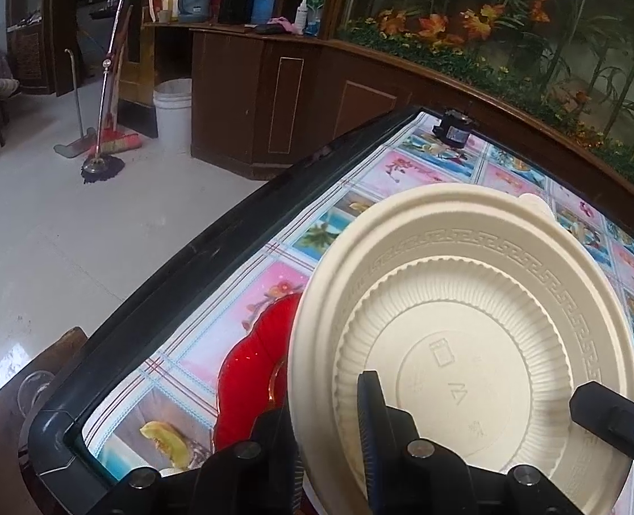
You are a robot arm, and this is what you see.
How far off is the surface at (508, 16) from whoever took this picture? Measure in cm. 93.0cm
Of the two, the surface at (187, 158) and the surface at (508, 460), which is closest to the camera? the surface at (508, 460)
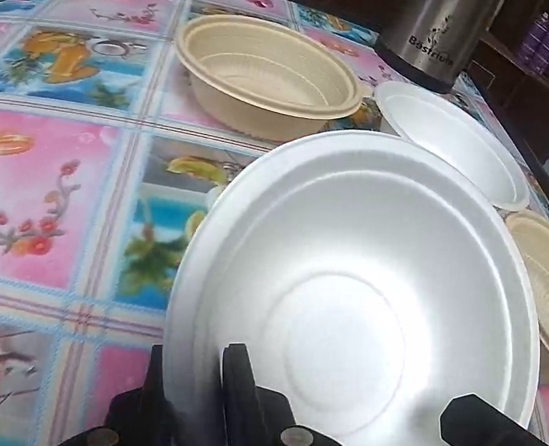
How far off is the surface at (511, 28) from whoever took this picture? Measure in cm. 130.9cm
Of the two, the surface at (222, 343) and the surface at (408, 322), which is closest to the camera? the surface at (222, 343)
